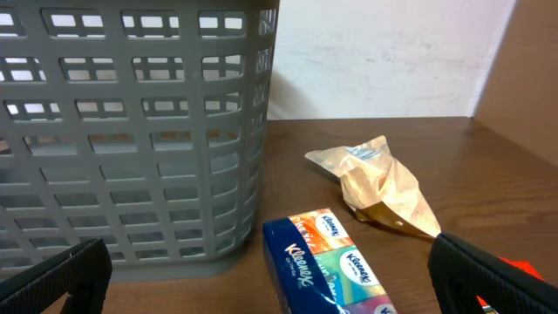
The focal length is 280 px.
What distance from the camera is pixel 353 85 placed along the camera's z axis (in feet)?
1.998

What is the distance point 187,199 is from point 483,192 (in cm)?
42.4

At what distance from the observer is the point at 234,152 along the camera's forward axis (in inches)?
8.05

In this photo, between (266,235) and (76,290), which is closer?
(76,290)

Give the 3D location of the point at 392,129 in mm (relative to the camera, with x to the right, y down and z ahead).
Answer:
(246, -55, 597)

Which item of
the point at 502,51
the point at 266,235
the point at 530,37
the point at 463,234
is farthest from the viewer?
the point at 502,51

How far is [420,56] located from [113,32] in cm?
60.8

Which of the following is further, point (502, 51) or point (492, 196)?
point (502, 51)

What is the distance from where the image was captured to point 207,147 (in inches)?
7.44

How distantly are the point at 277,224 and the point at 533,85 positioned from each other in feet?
1.879

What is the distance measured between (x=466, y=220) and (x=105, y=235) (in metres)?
0.407

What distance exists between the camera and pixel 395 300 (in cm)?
26.3

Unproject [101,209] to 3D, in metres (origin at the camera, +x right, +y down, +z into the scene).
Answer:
(-0.133, 0.041, 0.214)

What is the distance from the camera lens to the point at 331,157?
411 millimetres

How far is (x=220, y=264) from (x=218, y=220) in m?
0.070

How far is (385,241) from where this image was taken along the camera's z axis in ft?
1.074

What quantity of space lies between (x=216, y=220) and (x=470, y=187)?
39.3cm

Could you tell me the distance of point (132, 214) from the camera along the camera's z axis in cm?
22.4

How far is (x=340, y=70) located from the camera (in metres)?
0.589

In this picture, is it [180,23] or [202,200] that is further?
[202,200]

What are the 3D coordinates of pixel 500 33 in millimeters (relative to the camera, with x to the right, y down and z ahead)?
(465, -253, 581)

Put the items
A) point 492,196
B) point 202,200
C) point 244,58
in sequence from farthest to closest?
point 492,196 > point 202,200 > point 244,58

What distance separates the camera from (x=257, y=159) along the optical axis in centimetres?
23.9
